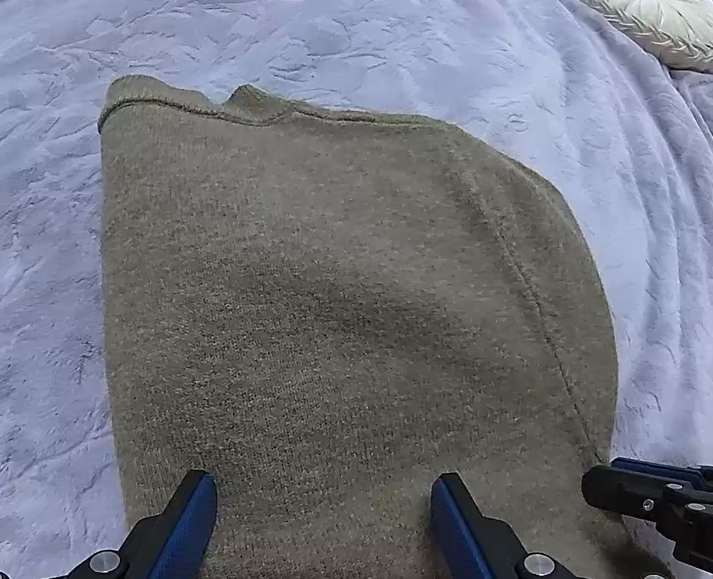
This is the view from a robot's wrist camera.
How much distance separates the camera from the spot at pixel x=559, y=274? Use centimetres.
The spot at pixel x=559, y=274 sits 18.5 cm from the camera.
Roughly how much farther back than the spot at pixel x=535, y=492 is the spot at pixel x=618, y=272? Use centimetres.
The front-to-back separation from the spot at pixel x=535, y=492 back to the spot at pixel x=618, y=272 is 9.9 cm.
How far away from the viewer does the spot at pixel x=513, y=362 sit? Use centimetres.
From the viewpoint of this photo, the spot at pixel x=513, y=362 is 15.8 cm away.
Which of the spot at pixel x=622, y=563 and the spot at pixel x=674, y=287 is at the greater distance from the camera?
When the spot at pixel x=622, y=563 and the spot at pixel x=674, y=287 are compared by camera distance, the farther is the spot at pixel x=674, y=287.
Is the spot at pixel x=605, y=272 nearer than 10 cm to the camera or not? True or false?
False.
